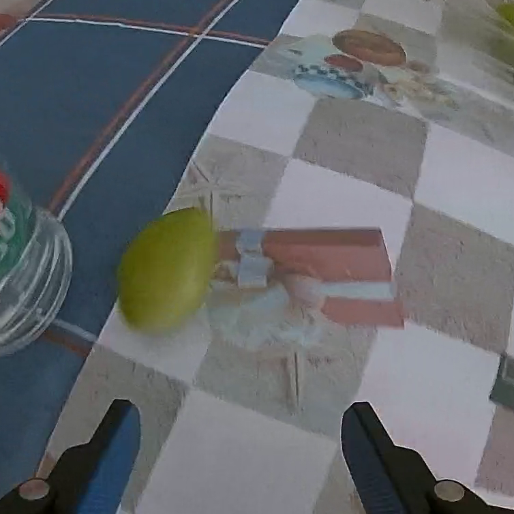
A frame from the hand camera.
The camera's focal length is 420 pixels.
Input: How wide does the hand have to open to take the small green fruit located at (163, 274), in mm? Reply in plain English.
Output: Around 40 millimeters across.
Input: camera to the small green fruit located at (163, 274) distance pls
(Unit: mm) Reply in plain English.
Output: The depth is 170 millimeters.
